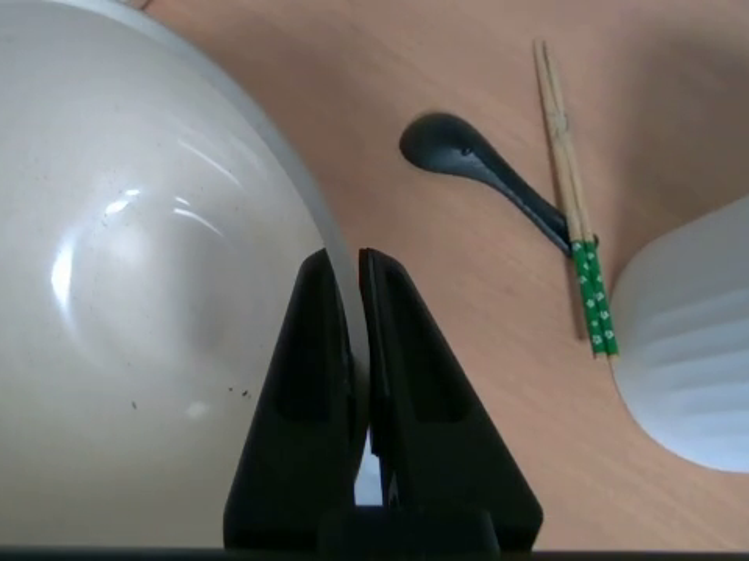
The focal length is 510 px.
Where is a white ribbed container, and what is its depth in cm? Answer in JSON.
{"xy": [737, 343], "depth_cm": 22.2}
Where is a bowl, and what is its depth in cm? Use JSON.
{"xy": [50, 296], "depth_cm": 16.6}
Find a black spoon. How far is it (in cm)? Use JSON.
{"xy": [479, 164], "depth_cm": 30.8}
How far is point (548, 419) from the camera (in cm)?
29.4
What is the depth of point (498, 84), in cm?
35.4
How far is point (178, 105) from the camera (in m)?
0.133
